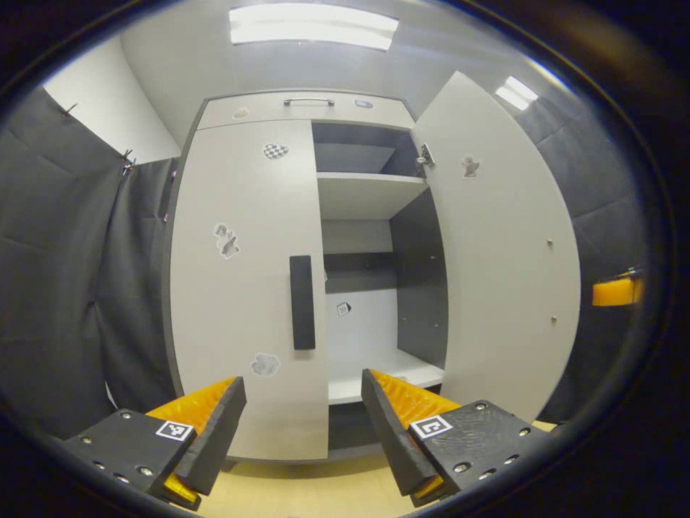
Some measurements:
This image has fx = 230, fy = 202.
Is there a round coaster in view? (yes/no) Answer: No
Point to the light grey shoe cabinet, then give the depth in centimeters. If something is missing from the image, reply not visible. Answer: x=308, y=108, 44.7 cm
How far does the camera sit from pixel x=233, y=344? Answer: Approximately 30.7 cm
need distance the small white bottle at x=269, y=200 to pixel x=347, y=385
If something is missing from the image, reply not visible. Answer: not visible
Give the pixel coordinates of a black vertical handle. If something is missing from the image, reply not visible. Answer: x=302, y=302
